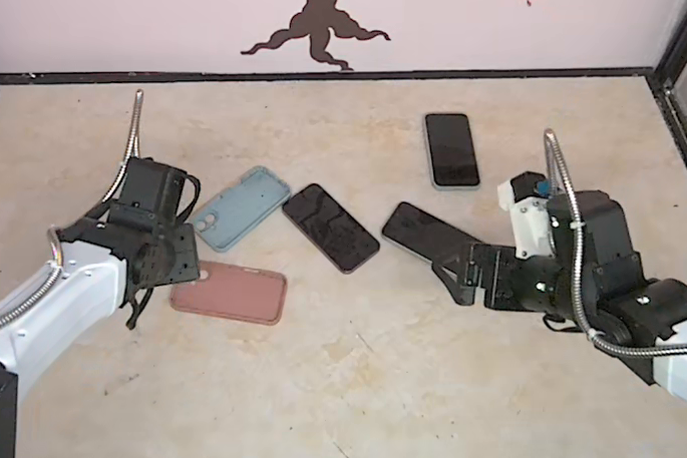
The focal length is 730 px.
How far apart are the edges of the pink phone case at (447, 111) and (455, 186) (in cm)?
13.7
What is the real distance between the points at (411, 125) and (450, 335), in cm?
36.2
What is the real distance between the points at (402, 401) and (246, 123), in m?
0.49
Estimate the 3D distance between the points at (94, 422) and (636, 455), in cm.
64.2
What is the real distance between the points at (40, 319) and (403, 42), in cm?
85.9
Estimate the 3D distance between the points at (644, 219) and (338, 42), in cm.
54.9
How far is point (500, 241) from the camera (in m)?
1.04
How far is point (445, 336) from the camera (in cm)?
93.9
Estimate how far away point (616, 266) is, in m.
0.65
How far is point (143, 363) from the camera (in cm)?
92.1
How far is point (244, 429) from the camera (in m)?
0.87
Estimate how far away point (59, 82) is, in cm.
124.5
